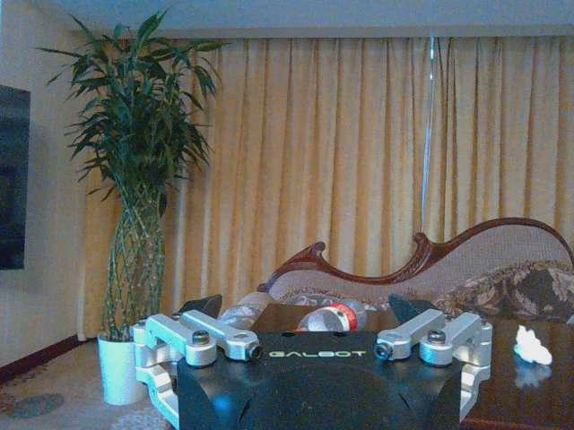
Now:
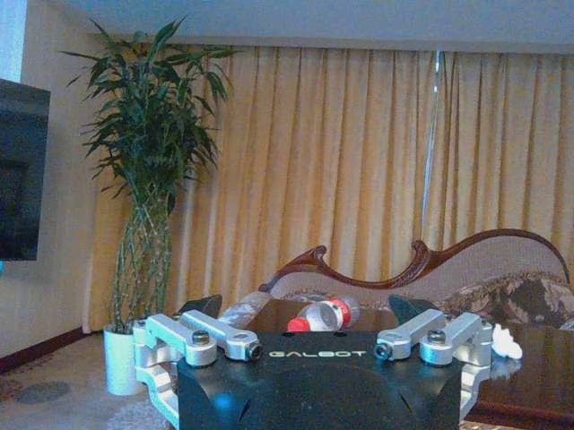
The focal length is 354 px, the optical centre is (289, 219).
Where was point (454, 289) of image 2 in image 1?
[458, 282]
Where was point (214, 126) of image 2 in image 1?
[205, 122]
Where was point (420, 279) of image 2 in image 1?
[422, 273]
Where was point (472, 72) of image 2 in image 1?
[468, 57]
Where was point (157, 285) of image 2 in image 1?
[151, 289]
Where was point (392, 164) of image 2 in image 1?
[389, 155]
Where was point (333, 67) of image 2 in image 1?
[325, 57]
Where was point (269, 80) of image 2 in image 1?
[259, 73]
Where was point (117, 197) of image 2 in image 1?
[107, 200]
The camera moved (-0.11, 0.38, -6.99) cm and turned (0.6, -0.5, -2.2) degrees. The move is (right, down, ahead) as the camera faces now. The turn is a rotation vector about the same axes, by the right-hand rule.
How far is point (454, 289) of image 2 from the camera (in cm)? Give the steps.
In image 1: (458, 282)
Lens distortion: small
Without the rotation = (458, 282) rotated by (-0.6, 0.5, 2.2) degrees = (460, 293)
Shift in x = 460 - 454 = 6 px, too small to triangulate
Depth ≈ 188.0 cm
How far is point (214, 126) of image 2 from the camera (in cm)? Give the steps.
In image 1: (205, 122)
Lens distortion: small
Without the rotation = (205, 122) rotated by (-0.6, 0.5, 2.2) degrees = (212, 123)
Shift in y = 123 - 126 = -3 px, too small to triangulate
Depth ≈ 267.5 cm
